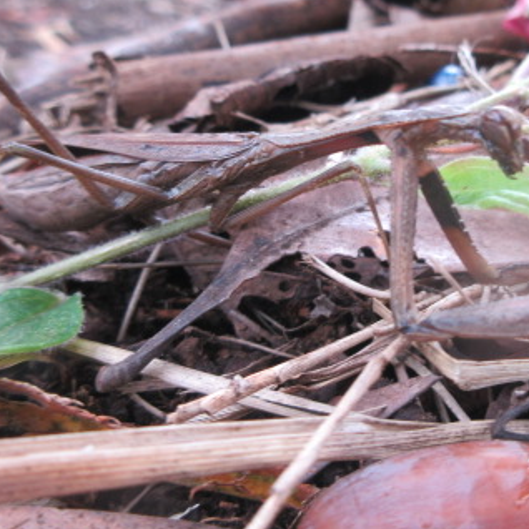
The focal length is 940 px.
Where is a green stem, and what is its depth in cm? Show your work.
Location: (163, 232)
Edge pixels: (4, 285), (370, 158)
Apparent size = √((370 - 4)² + (285 - 158)²) = 387 px
Physical size ≈ 3.9 cm
Distance from the camera = focal length × physical size / apparent size = 940 × 3.9 / 387 = 9.5 cm
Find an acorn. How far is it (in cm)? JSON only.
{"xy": [454, 528], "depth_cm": 6.4}
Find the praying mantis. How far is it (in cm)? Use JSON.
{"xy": [410, 173], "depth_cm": 8.3}
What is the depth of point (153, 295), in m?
0.097
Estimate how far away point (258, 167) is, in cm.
9.2
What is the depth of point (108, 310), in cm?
9.6
